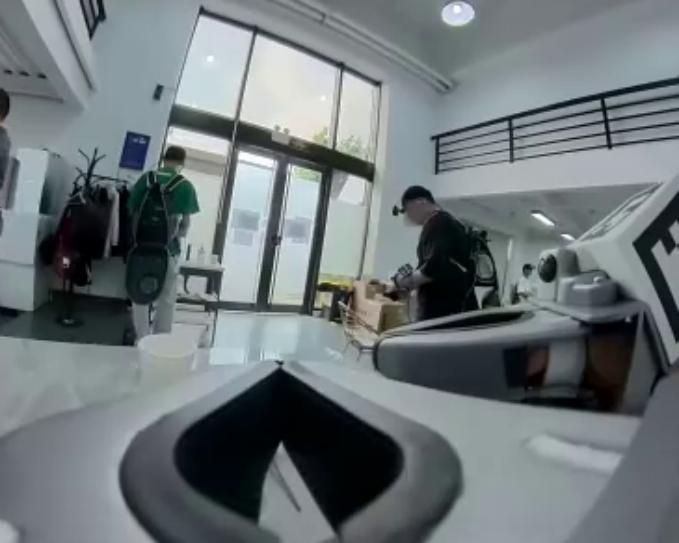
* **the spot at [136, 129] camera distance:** 2.4 m
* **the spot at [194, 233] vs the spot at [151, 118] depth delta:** 0.8 m
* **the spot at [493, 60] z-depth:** 4.0 m
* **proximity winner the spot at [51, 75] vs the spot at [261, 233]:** the spot at [51, 75]
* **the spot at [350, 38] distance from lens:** 3.7 m
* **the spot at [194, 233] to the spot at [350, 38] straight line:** 4.0 m
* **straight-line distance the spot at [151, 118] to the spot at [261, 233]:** 2.1 m
